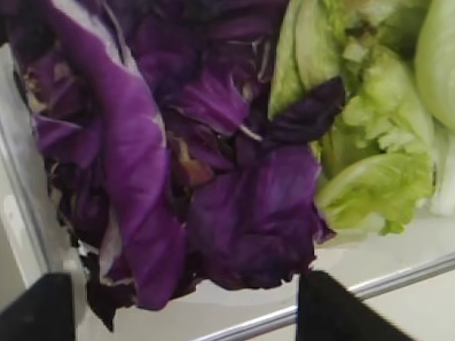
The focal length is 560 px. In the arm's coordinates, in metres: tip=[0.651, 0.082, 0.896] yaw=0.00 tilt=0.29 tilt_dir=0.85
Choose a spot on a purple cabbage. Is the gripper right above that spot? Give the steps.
Purple cabbage: at (158, 165)
Where the gripper would land: (146, 240)
Gap right in the picture ≈ 0.004 m
Gap up in the picture ≈ 0.025 m
Picture right, in the arm's axes = (cos(yaw), sin(yaw)) = (cos(0.00), sin(0.00)) = (1.000, 0.000)
Picture up, in the arm's axes = (-sin(yaw), cos(yaw)) = (0.000, 1.000)
Move = gap right · picture right + gap up · picture up = 0.004 · (1.000, 0.000) + 0.025 · (0.000, 1.000) = (0.004, 0.025) m
Target = tip + move = (0.651, 0.082) + (0.004, 0.025) = (0.655, 0.107) m
Length of the move = √(0.004² + 0.025²) = 0.025 m
Lined up (within 0.02 m)? 0.025 ≥ 0.02, so no
